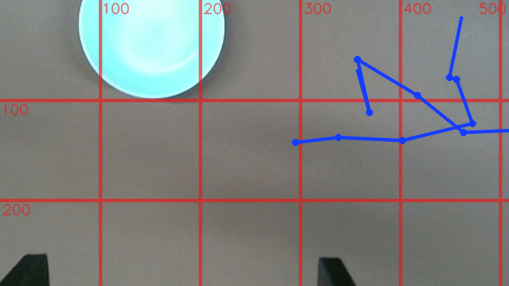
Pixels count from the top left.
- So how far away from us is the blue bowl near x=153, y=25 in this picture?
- Somewhere near 16.1 in.
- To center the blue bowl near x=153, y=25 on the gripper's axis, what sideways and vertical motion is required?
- Shift it 1.8 in left and 3.9 in up.
